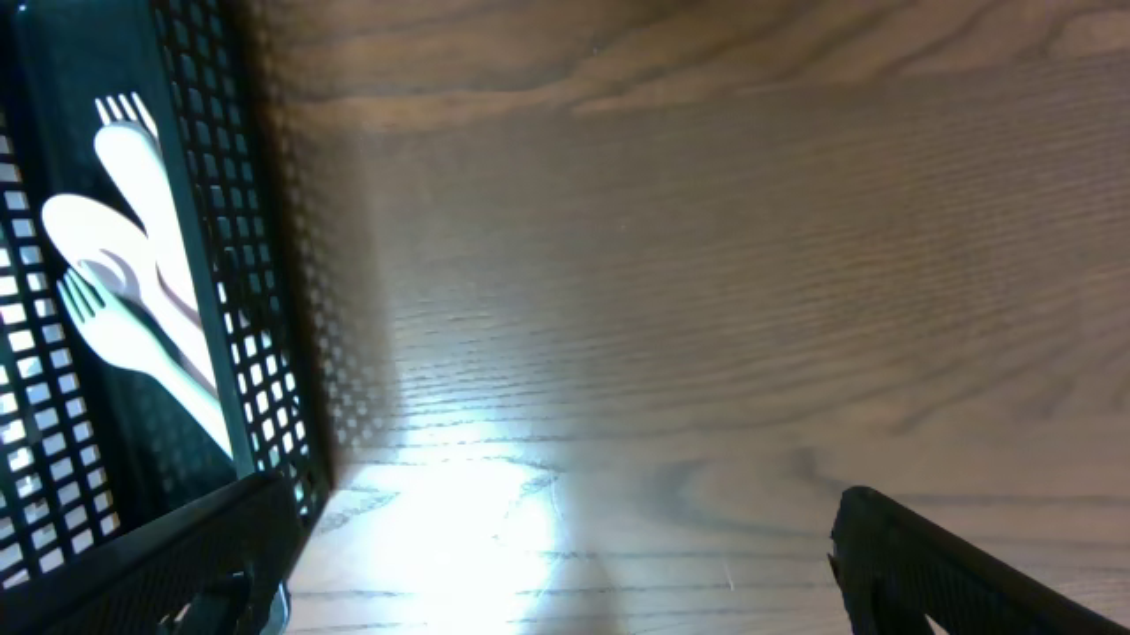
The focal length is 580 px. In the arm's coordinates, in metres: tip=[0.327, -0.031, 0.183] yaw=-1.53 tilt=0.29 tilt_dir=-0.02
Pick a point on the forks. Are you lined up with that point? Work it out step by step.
Forks: pixel (122, 336)
Going straight down, the gripper lands at: (554, 328)
Error right in the image ≈ -0.197 m
Error up in the image ≈ 0.002 m
Image right, in the arm's axes = (cos(yaw), sin(yaw)) = (cos(-1.53), sin(-1.53)) = (0.041, -0.999)
Image up, in the arm's axes = (-sin(yaw), cos(yaw)) = (0.999, 0.041)
Move = error right × image right + error up × image up = -0.197 × (0.041, -0.999) + 0.002 × (0.999, 0.041) = (-0.006, 0.197) m
Goal = tip + move = (0.327, -0.031) + (-0.006, 0.197) = (0.321, 0.166) m
Distance to move = √((-0.006)² + 0.197²) = 0.197 m
Lined up (within 0.02 m)? 0.197 ≥ 0.02, so no
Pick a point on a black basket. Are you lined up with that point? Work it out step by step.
Black basket: pixel (265, 353)
Going straight down, the gripper lands at: (554, 328)
Error right in the image ≈ -0.124 m
Error up in the image ≈ -0.003 m
Image right, in the arm's axes = (cos(yaw), sin(yaw)) = (cos(-1.53), sin(-1.53)) = (0.041, -0.999)
Image up, in the arm's axes = (-sin(yaw), cos(yaw)) = (0.999, 0.041)
Move = error right × image right + error up × image up = -0.124 × (0.041, -0.999) + (-0.003) × (0.999, 0.041) = (-0.008, 0.124) m
Goal = tip + move = (0.327, -0.031) + (-0.008, 0.124) = (0.319, 0.093) m
Distance to move = √((-0.008)² + 0.124²) = 0.124 m
Lined up (within 0.02 m)? 0.124 ≥ 0.02, so no
